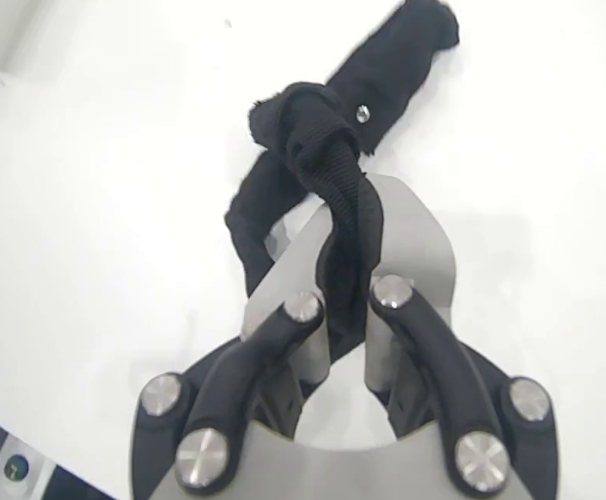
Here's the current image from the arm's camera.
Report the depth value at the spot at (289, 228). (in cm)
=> 21.1 cm
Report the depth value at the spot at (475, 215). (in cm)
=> 20.0 cm
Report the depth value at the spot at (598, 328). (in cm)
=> 19.1 cm
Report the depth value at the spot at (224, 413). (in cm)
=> 6.9 cm
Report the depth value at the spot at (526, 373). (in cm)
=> 19.6 cm
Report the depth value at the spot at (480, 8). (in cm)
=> 19.5 cm
